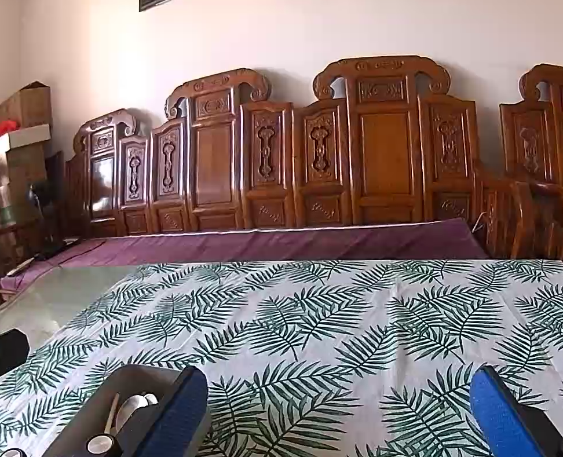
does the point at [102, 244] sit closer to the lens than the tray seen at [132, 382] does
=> No.
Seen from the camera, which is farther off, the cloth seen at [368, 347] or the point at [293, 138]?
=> The point at [293, 138].
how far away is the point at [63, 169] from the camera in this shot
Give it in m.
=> 1.86 metres.
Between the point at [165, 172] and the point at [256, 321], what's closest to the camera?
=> The point at [256, 321].
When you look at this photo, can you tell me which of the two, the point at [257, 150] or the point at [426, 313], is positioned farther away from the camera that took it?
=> The point at [257, 150].
